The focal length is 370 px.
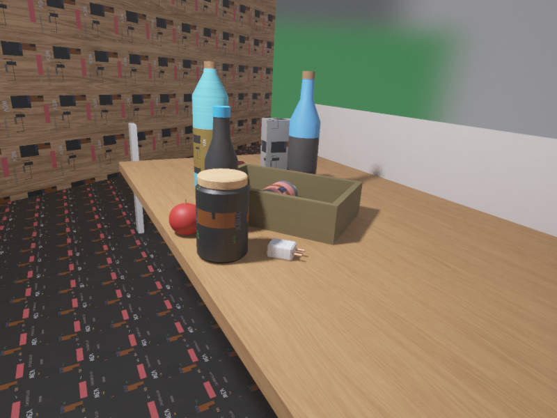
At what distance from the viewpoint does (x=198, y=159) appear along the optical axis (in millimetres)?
943

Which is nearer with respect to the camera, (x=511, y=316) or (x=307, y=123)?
(x=511, y=316)

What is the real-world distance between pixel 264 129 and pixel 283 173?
0.14m

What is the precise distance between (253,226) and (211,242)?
0.18 meters

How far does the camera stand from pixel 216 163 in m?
0.64

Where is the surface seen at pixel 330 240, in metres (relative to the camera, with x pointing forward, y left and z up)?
(0.680, -0.094, -0.056)

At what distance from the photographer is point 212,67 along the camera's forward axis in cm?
89.3

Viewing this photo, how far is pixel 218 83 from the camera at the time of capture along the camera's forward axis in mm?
903

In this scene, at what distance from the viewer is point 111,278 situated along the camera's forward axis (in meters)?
1.79

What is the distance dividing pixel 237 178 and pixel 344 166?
83.0 cm

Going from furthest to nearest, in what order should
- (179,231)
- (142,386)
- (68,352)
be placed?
(68,352)
(142,386)
(179,231)

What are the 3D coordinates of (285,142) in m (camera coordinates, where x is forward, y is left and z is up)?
(0.973, -0.017, 0.173)

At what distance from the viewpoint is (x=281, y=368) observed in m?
0.38

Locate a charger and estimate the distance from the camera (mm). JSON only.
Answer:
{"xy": [283, 249], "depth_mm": 608}

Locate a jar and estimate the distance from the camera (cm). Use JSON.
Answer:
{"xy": [222, 215], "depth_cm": 55.8}

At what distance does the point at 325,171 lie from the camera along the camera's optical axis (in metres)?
1.24

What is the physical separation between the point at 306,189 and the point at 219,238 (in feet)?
1.17

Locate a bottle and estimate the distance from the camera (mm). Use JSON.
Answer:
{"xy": [304, 130], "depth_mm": 888}

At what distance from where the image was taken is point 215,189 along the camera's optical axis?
0.55 meters

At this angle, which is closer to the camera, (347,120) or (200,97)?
(200,97)
